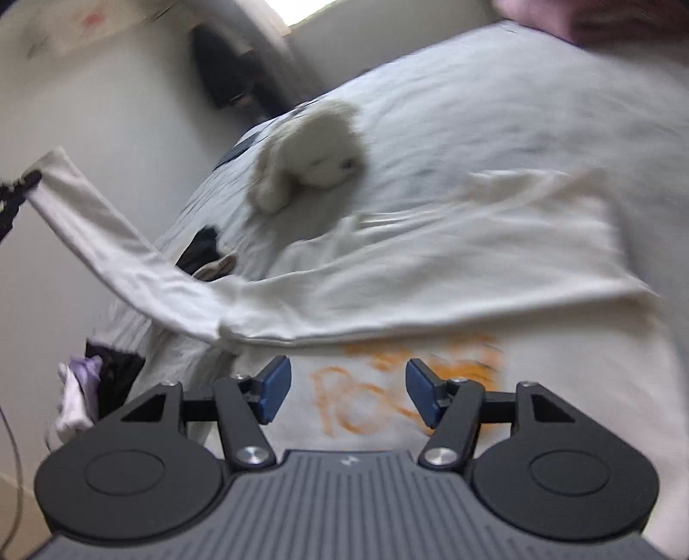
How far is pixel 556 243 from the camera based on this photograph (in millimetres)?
184

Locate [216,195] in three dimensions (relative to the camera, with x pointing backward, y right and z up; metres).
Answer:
(-0.972, -0.431, 0.299)

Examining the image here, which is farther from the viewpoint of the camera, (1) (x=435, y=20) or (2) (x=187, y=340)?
(1) (x=435, y=20)

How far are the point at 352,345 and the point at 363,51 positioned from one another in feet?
7.743

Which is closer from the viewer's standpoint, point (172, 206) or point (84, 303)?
point (84, 303)

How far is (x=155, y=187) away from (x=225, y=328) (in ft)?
6.110

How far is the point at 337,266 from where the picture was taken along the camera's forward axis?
0.297m

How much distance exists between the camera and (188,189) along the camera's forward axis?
188.1 centimetres

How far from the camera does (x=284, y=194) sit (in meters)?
0.502

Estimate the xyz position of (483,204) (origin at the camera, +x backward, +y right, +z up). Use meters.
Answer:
(-0.249, 0.117, 0.069)

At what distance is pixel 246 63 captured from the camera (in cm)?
185.8

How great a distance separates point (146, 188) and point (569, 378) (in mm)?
2098

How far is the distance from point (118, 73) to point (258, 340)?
2297mm

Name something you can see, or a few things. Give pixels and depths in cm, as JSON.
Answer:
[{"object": "grey-sheeted bed", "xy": [495, 108], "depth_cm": 37.7}, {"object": "lilac garment", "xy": [88, 374], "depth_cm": 38.6}]

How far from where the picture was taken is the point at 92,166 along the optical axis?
4.278ft

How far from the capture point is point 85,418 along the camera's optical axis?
0.358 metres

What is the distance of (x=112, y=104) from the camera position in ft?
4.447

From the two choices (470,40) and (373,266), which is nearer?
(373,266)
